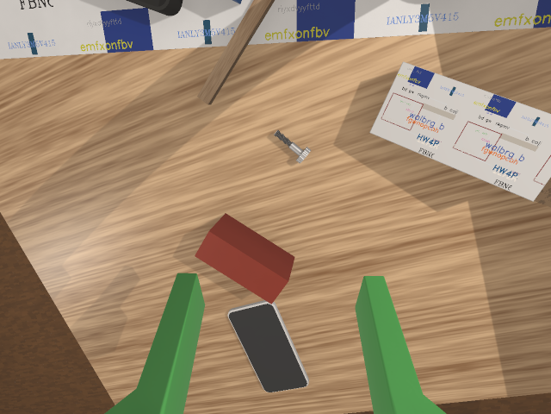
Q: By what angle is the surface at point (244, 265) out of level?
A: 0°
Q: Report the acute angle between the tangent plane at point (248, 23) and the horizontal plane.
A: 0°
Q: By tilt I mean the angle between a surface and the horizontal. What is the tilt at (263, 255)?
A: 90°
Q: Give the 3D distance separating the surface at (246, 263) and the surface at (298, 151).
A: 0.14 m
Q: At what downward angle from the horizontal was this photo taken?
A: 68°
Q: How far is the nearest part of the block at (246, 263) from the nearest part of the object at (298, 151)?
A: 0.11 m
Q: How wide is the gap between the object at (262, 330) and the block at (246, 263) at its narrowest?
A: 0.04 m
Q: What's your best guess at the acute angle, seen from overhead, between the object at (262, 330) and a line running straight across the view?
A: 68°
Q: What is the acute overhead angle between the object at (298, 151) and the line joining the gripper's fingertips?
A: 38°
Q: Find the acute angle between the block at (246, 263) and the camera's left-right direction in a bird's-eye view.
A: 31°
